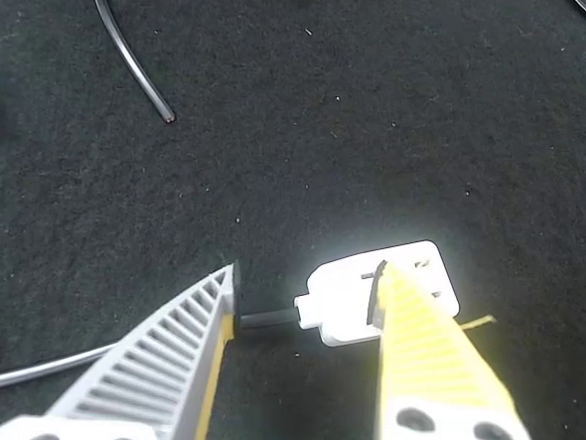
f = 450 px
Question: The surface at x=75, y=184 is less than 4 in from camera, true? Write 1 for yes and 0 for no.
Answer: 0

Question: At what distance from the camera does the surface at x=91, y=18 appear in inches?
Answer: The surface at x=91, y=18 sits about 8.2 in away.

Question: How much is the distance from the surface at x=351, y=38 to the surface at x=221, y=17 in inches?
Answer: 2.6 in

